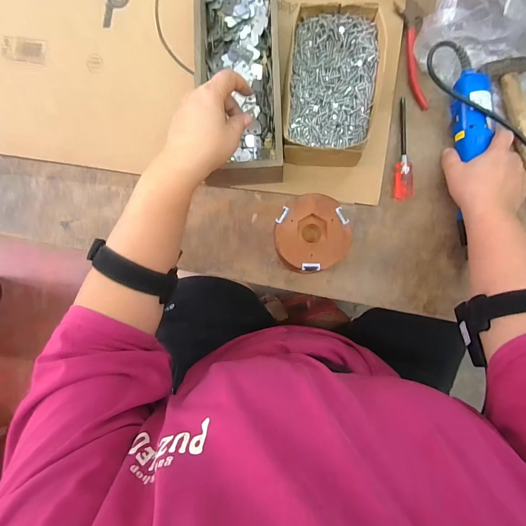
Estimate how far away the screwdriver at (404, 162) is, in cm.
40.5
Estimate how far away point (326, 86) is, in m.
0.363
